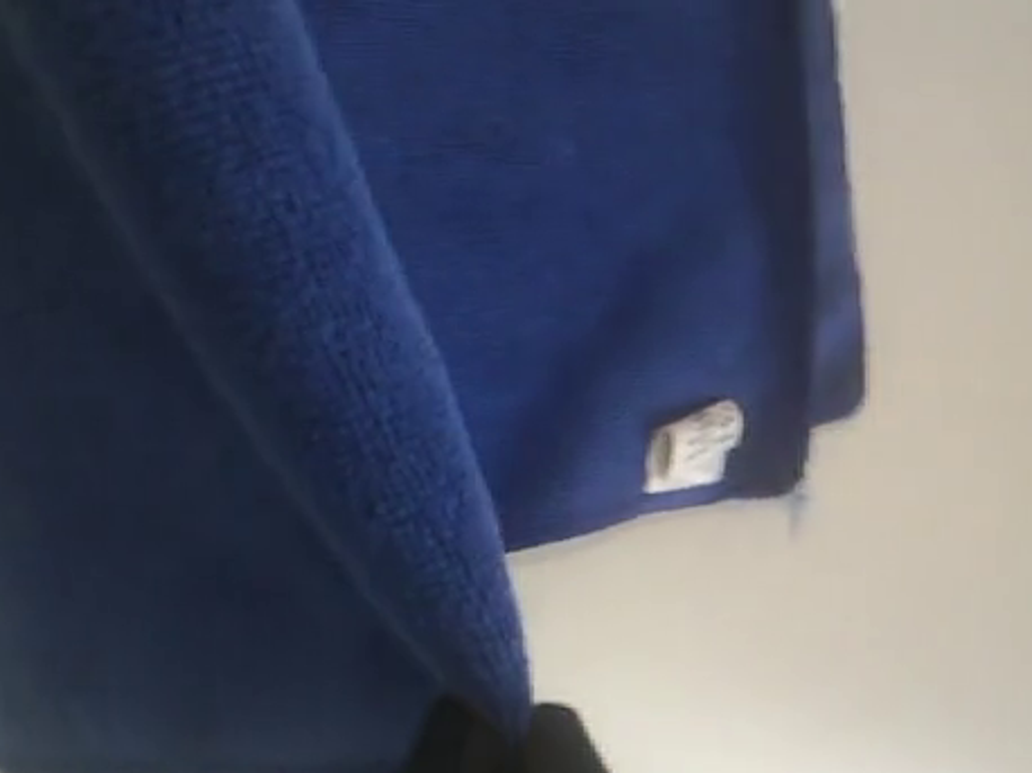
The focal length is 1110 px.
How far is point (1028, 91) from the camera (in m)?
0.341
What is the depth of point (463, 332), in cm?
24.0
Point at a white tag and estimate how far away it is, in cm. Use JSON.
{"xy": [690, 442], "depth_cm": 27.8}
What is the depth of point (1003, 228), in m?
0.341
